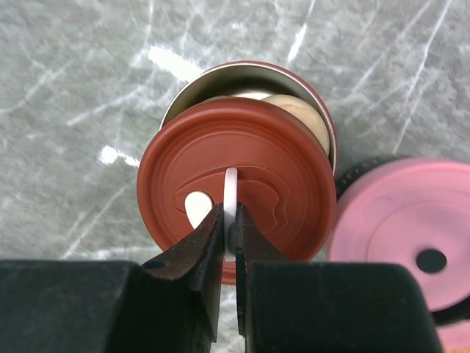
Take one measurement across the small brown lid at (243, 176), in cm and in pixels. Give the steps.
True size ≈ 10.6 cm
Opposite edges: (138, 169), (333, 183)
Size in the image = sqrt((333 - 138)^2 + (183 - 169)^2) = 196 px
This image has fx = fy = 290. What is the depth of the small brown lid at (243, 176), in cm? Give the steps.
Depth = focal length * true size / size in the image = 290 * 10.6 / 196 = 15.7 cm
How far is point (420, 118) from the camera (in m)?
0.23
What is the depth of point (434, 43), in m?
0.22
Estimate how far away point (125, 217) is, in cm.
27.6
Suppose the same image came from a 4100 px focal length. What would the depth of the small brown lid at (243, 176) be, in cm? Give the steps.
Depth = focal length * true size / size in the image = 4100 * 10.6 / 196 = 221.7 cm
